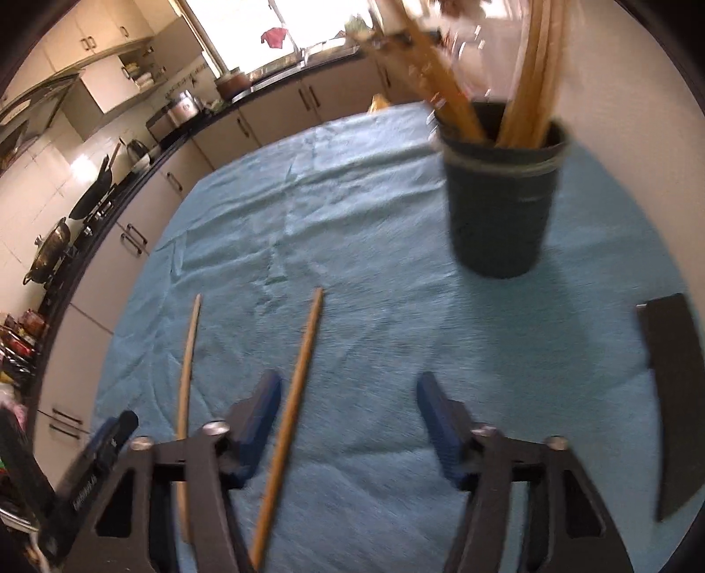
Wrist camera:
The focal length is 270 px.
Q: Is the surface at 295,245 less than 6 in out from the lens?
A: No
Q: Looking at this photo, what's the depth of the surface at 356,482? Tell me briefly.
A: Approximately 4.9 in.
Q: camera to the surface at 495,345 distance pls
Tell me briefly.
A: I'd estimate 5.6 in.
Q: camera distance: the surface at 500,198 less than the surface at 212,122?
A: Yes
